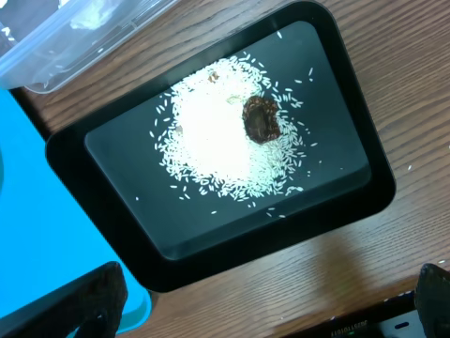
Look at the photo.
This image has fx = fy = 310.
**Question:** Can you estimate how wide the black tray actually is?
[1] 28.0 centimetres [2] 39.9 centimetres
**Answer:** [1] 28.0 centimetres

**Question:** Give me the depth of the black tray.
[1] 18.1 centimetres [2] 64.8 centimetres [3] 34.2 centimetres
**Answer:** [3] 34.2 centimetres

